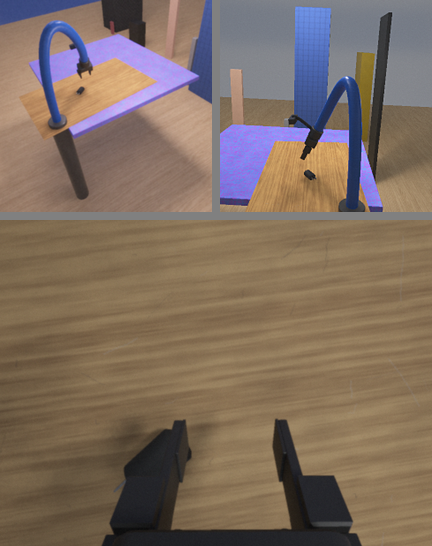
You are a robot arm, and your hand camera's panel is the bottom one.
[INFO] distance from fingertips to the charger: 8cm.
